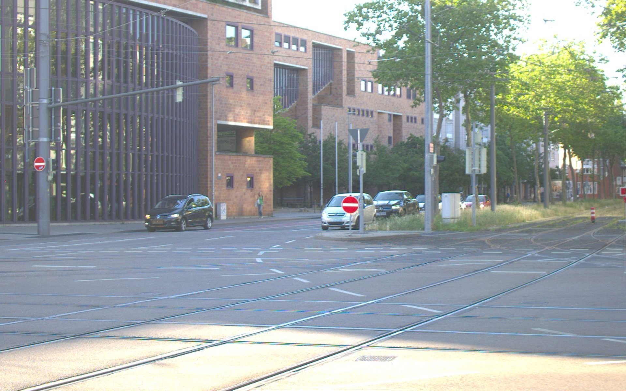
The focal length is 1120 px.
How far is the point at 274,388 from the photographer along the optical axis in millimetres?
9258

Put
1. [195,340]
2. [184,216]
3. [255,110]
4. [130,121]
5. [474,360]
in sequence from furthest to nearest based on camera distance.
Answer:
[255,110], [130,121], [184,216], [195,340], [474,360]

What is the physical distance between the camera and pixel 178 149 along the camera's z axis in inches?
2513

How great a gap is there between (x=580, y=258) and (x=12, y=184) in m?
34.3

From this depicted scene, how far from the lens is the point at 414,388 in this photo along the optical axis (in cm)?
916

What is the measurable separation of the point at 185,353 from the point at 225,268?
13.0 meters

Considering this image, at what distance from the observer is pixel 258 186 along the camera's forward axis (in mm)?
75625

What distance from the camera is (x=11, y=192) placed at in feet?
177

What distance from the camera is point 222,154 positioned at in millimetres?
71756

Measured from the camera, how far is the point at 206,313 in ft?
49.9

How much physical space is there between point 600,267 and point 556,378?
1517 cm

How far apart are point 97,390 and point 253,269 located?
49.2ft

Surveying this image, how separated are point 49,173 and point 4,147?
107 inches

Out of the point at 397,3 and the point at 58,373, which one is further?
the point at 397,3

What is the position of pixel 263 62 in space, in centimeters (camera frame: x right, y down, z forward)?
(-324, -875, 7608)

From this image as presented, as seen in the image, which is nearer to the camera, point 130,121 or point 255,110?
point 130,121

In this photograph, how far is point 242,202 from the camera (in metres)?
73.8

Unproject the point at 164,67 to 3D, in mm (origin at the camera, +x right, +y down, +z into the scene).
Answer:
(-8170, -6860, 62339)

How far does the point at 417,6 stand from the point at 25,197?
21.0 m

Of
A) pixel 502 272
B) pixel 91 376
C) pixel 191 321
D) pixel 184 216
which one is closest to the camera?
pixel 91 376

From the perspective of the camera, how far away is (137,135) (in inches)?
2364

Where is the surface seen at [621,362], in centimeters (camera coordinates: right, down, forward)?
(295, 162, 1061)

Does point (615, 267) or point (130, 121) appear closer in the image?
point (615, 267)
